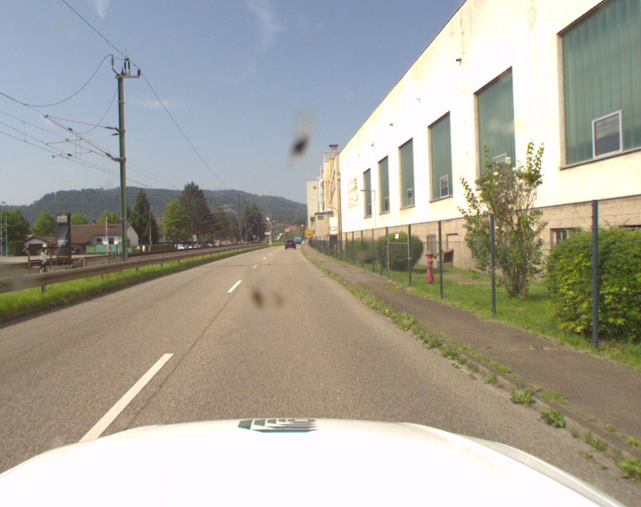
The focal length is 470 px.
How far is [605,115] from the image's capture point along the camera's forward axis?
1314 centimetres

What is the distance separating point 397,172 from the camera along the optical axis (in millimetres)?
31564

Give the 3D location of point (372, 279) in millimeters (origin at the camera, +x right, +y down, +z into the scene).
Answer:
(1716, 885, 17033)

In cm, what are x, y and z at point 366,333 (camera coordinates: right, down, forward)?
(71, 130, 809)

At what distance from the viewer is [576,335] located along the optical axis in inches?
270

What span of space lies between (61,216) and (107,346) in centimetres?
5600

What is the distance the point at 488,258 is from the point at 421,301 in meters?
1.75

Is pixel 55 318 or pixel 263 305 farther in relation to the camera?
pixel 263 305

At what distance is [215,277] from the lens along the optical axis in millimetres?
19316

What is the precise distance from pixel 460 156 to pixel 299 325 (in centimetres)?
1568

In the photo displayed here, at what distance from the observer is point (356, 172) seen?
45172mm

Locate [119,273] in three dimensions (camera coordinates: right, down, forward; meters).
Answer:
(-8.33, 0.83, 18.70)

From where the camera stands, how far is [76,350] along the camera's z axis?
6.39m

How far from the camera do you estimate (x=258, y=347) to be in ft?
22.6

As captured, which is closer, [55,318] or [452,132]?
[55,318]

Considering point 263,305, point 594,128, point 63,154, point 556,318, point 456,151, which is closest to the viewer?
point 556,318

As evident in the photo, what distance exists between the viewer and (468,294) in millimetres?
11603

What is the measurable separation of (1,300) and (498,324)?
33.0ft

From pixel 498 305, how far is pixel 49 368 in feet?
27.1

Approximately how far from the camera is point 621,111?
12570mm

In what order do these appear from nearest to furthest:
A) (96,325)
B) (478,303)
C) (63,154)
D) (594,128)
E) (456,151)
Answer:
(96,325) → (478,303) → (594,128) → (456,151) → (63,154)

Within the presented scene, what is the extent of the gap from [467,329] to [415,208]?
21201 mm

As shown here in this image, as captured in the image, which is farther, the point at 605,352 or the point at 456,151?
the point at 456,151
